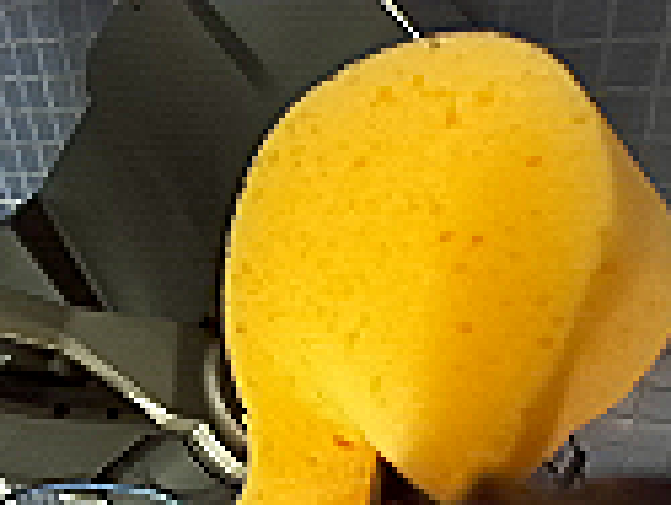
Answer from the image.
<question>For this image, is the camera closer to the point at (x=8, y=244) or not, when compared with the point at (x=195, y=443)?</question>
<answer>Nope.</answer>
<question>How far does the camera sit from the point at (x=13, y=94)?</question>
<answer>31.0 inches.</answer>
<question>Report the depth value at the point at (x=222, y=115).</question>
<answer>14.0 inches.</answer>
